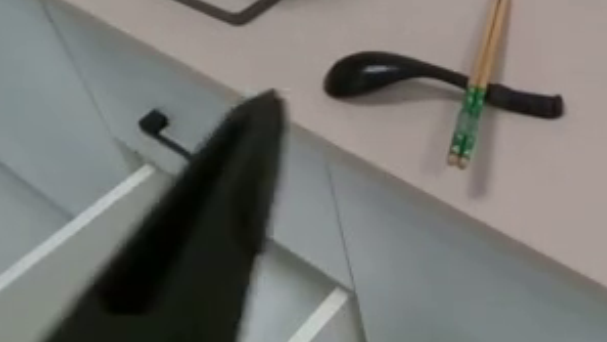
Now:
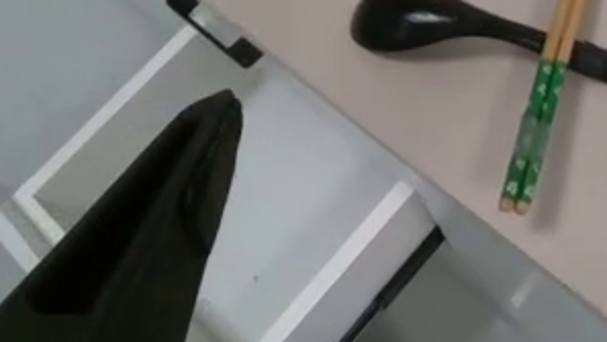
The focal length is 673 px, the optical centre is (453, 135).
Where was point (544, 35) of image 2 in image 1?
[467, 77]
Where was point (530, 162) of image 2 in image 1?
[466, 137]
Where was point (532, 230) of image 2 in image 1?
[470, 197]
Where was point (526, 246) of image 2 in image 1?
[466, 209]
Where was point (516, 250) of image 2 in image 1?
[458, 214]
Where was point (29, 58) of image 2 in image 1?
out of view
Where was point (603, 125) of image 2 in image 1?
[513, 135]
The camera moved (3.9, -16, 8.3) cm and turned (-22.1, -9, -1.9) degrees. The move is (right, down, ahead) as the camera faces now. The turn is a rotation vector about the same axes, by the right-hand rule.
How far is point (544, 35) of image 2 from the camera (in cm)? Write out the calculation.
Same point in image 1: (467, 77)
Lens distortion: small
With the camera's turn undone = (467, 77) rotated by (22.1, 9, 1.9) degrees = (591, -210)
Disparity in y = -210 - 35 = -245 px
Pixels from centre = -210 - 135 = -345 px
Depth = (focal length × move down - pixels from centre × move ahead) / disparity = (673 × (-16) - (-345) × 8.3) / (-245) = (-10768 - (-2863.5)) / (-245) = -7904.5 / (-245) = 32.3 cm
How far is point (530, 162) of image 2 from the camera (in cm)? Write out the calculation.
Same point in image 1: (466, 137)
Lens distortion: small
With the camera's turn undone = (466, 137) rotated by (22.1, 9, 1.9) degrees = (584, -136)
Disparity in y = -136 - 162 = -298 px
Pixels from centre = -136 - 135 = -271 px
Depth = (focal length × move down - pixels from centre × move ahead) / disparity = (673 × (-16) - (-271) × 8.3) / (-298) = (-10768 - (-2249.3)) / (-298) = -8518.7 / (-298) = 28.6 cm
